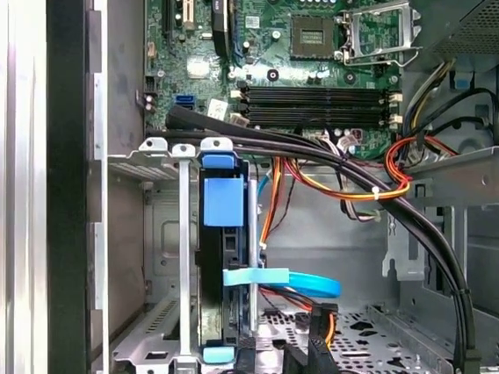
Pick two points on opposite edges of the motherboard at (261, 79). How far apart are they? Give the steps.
Actual size ≈ 24.1 cm
Edges: (146, 79), (399, 79)
Size in pixels = 399 - 146 = 253 px
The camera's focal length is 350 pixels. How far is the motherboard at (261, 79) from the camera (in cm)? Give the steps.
Depth = focal length * actual size / size in pixels = 350 * 24.1 / 253 = 33.3 cm
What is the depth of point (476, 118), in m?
0.349
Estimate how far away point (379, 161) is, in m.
0.340
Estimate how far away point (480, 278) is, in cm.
22.5
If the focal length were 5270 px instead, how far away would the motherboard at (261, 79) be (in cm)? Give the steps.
Depth = focal length * actual size / size in pixels = 5270 * 24.1 / 253 = 502.0 cm
